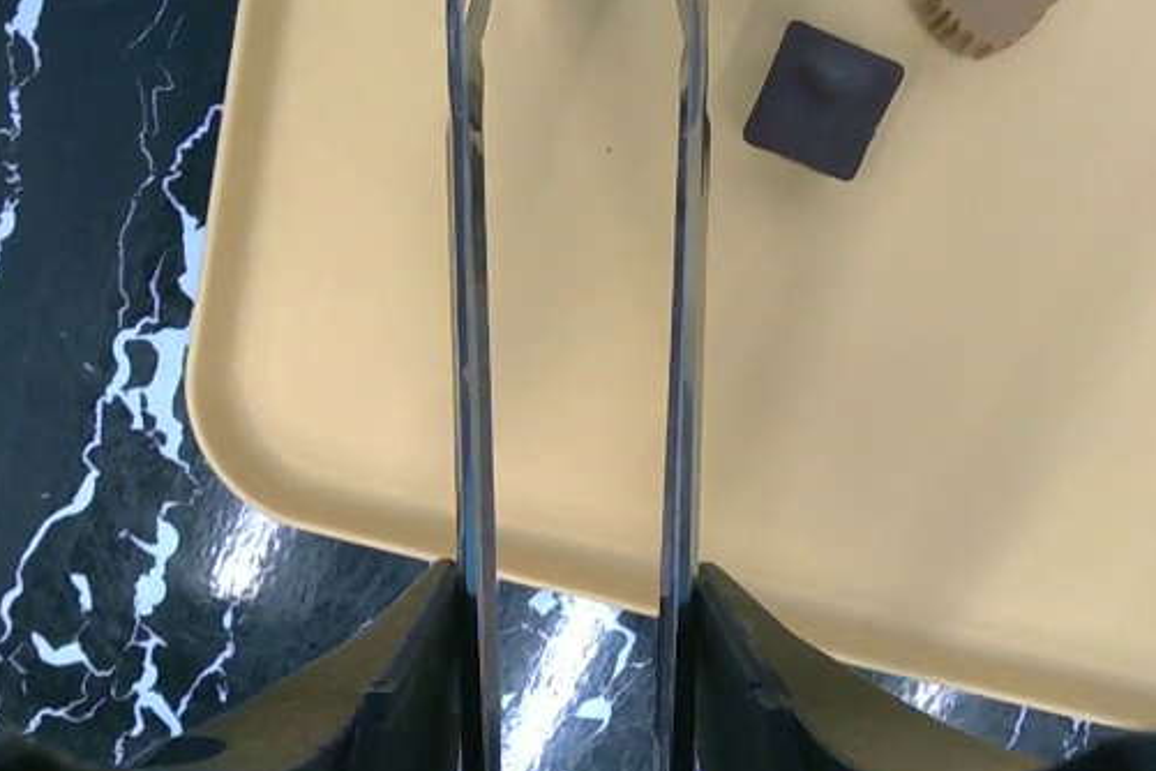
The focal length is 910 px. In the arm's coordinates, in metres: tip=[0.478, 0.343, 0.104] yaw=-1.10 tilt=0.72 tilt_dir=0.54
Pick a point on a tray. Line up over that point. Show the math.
Tray: at (1009, 363)
Going straight down, the gripper lands at: (600, 491)
Gap right in the image ≈ 0.102 m
Gap up in the image ≈ 0.032 m
Image right, in the arm's axes = (cos(yaw), sin(yaw)) = (cos(-1.10), sin(-1.10)) = (0.454, -0.891)
Image up, in the arm's axes = (-sin(yaw), cos(yaw)) = (0.891, 0.454)
Move = gap right × image right + gap up × image up = 0.102 × (0.454, -0.891) + 0.032 × (0.891, 0.454) = (0.075, -0.076) m
Target = tip + move = (0.478, 0.343) + (0.075, -0.076) = (0.553, 0.267) m
Length of the move = √(0.075² + (-0.076)²) = 0.107 m
Lined up already (within 0.02 m)? 0.107 ≥ 0.02, so no
